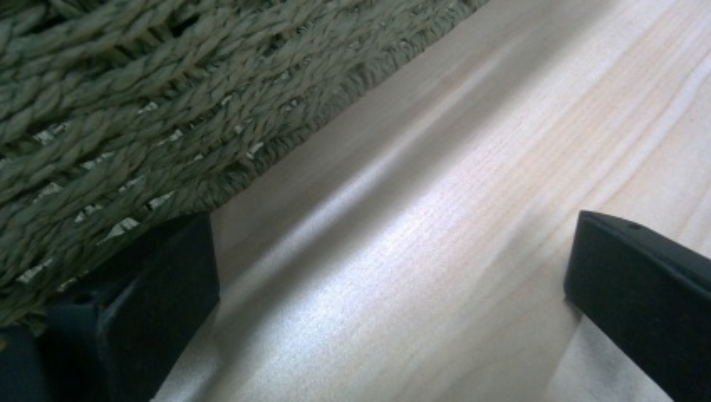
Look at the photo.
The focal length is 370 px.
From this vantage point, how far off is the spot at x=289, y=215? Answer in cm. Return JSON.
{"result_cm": 10.6}

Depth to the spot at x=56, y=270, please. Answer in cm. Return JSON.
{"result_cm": 7.5}

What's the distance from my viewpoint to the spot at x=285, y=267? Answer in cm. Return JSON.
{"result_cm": 9.9}

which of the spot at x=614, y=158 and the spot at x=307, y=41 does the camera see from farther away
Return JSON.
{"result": "spot at x=614, y=158"}

